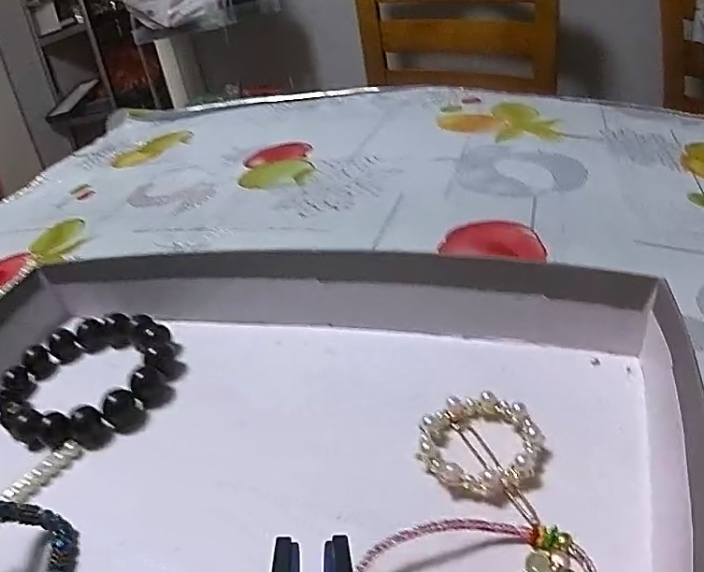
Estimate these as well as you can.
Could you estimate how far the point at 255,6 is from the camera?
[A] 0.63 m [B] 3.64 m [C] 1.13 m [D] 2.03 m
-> C
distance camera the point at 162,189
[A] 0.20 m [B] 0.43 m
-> B
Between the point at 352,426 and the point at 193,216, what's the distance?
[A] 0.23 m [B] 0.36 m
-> A
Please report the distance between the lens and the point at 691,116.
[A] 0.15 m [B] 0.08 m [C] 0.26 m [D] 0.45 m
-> D
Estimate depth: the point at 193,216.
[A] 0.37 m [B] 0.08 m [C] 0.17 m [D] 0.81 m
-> A
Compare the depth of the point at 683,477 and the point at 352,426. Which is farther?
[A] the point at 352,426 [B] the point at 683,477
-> A
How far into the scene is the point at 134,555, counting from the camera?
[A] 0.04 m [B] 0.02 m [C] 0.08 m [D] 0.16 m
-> D
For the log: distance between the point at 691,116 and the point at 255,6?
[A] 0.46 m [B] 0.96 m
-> B
